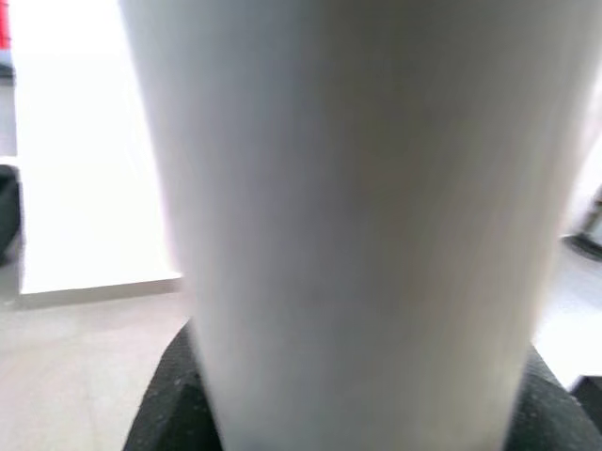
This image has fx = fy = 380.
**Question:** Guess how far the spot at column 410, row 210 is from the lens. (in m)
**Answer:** 0.04 metres

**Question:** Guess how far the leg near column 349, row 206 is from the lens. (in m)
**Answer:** 0.04 metres

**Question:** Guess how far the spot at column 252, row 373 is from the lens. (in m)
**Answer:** 0.06 metres

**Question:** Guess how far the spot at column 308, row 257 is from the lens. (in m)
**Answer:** 0.05 metres

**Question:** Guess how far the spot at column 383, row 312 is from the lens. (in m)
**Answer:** 0.05 metres

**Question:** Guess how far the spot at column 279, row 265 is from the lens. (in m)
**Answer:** 0.05 metres

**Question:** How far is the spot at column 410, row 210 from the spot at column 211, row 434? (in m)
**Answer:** 0.05 metres

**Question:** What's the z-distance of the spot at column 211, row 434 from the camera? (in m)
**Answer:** 0.06 metres

